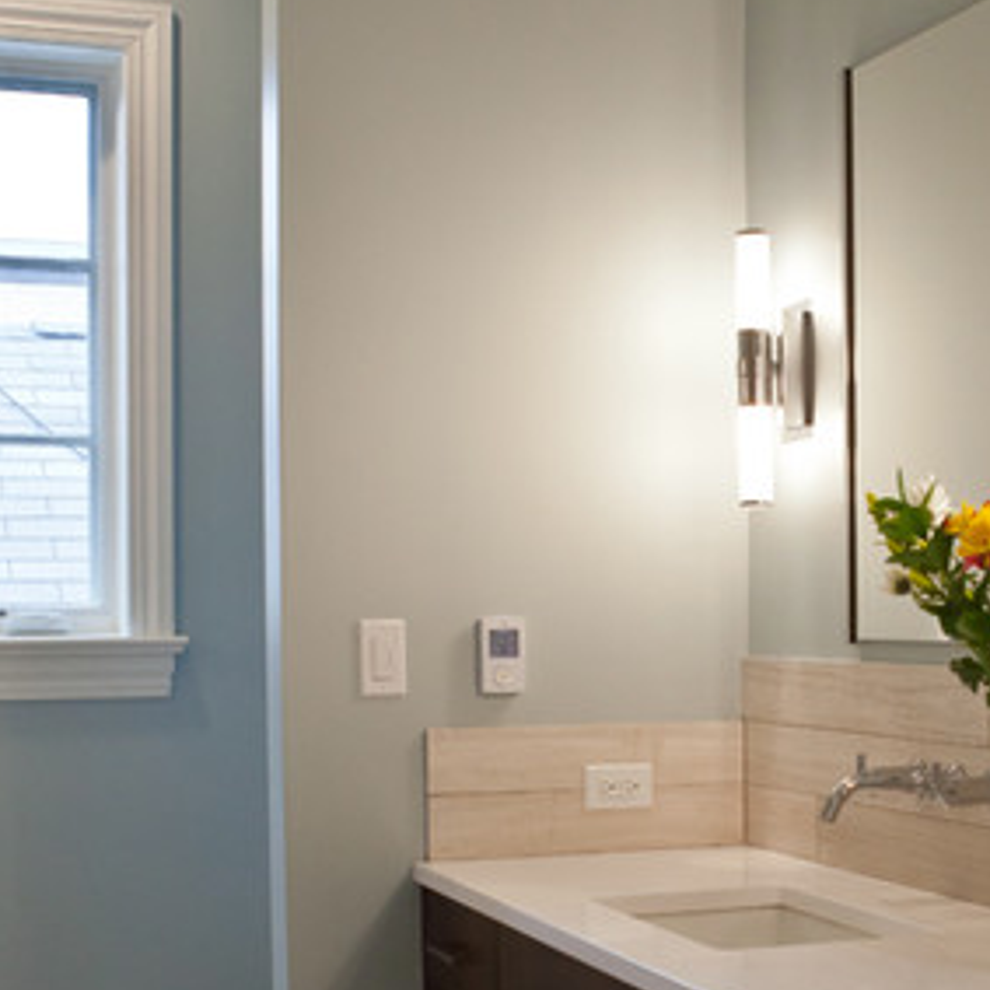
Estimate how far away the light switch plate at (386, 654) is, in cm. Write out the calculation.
Edges: (382, 618), (383, 699)
Physical span ≈ 12.0 cm
Span in pixels = √((383 − 382)² + (699 − 618)²) = 81 px
Focal length ≈ 2010 px
Depth = focal length × physical span / span in pixels = 2010 × 12.0 / 81 = 297.8 cm
